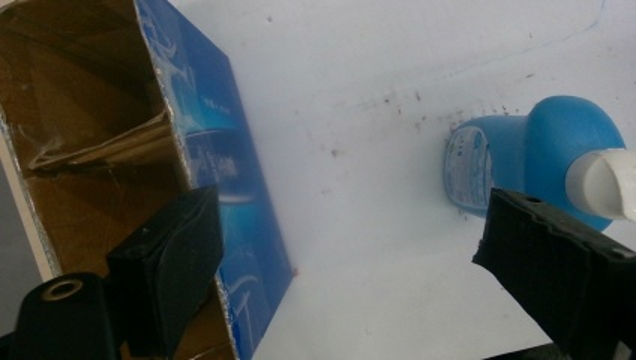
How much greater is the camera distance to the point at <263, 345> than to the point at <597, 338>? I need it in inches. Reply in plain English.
11.6 inches farther.

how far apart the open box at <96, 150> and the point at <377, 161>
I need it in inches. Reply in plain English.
roughly 9.6 inches

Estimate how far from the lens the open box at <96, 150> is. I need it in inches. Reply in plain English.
8.3 inches, roughly.

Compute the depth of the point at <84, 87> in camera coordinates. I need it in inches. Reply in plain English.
Roughly 10.1 inches.

